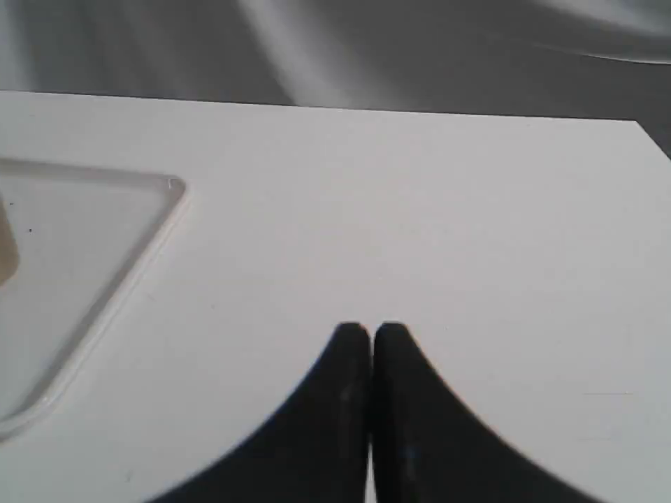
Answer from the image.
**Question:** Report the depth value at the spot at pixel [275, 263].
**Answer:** 0.432 metres.

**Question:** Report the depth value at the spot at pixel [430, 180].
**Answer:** 0.549 metres.

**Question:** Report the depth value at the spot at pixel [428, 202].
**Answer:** 0.518 metres.

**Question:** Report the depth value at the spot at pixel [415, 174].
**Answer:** 0.557 metres.

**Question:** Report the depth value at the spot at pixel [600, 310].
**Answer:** 0.413 metres.

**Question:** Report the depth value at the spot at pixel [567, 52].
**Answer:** 0.867 metres.

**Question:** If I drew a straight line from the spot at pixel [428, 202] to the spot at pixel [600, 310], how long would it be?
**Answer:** 0.166 metres.

